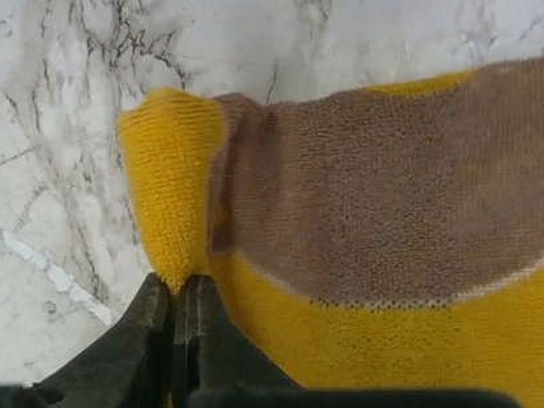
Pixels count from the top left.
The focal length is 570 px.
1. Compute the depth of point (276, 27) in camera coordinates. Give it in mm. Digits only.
205
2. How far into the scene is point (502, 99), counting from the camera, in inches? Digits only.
6.8
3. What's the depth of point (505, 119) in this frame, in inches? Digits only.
6.7
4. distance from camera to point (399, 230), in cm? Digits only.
17.7
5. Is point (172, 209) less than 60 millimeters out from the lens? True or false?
False.
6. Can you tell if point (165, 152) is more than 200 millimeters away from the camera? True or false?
False.
